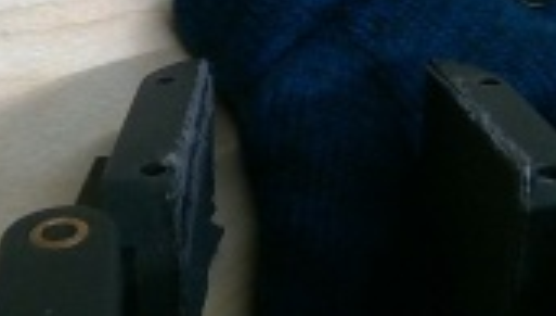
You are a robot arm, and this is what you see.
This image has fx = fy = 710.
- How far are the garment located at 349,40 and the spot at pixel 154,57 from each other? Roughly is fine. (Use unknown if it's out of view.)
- Roughly 3 cm.
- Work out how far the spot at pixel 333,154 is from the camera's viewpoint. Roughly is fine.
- 10 cm.
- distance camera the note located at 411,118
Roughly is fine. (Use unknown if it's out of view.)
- unknown
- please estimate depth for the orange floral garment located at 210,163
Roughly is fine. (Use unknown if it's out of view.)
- unknown
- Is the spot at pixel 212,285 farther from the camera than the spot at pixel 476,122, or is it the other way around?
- The spot at pixel 212,285 is more distant.
